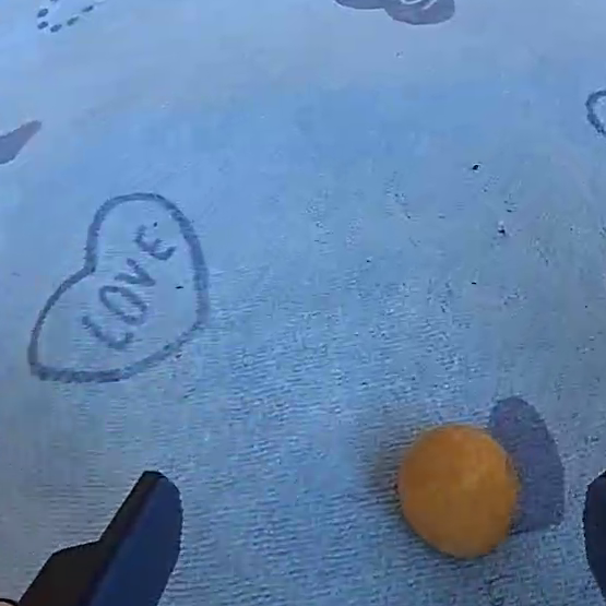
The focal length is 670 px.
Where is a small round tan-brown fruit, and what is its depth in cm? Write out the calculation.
Position in the image: (453, 478)
Endpoints: (437, 549), (477, 429)
Span in pixels = √((477 − 437)² + (549 − 429)²) = 126 px
True span ≈ 2.7 cm
Depth = focal length × true span / span in pixels = 670 × 2.7 / 126 = 14.4 cm
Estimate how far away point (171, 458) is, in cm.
16.0
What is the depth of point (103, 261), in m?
0.207
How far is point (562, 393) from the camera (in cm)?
16.8
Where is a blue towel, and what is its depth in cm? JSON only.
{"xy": [241, 197], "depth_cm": 22.7}
